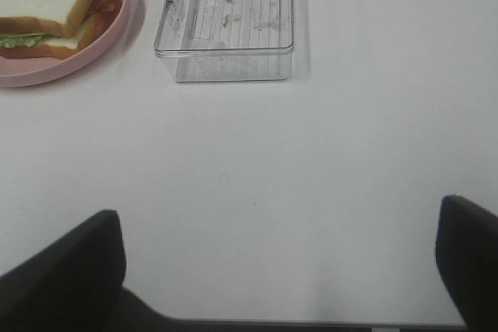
What's the straight-line gap from fingertip to the pink plate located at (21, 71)? Roughly is fine. Answer: About 43 cm from the pink plate.
